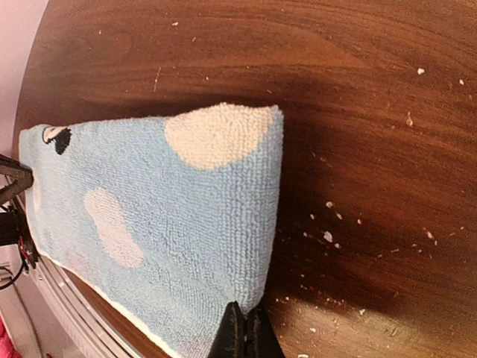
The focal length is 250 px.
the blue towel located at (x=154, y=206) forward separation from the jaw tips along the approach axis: 0.03 metres
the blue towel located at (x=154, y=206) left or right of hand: Left
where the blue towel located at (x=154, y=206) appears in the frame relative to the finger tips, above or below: Above
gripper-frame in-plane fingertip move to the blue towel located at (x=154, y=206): 0.04 metres left, then 0.03 metres up
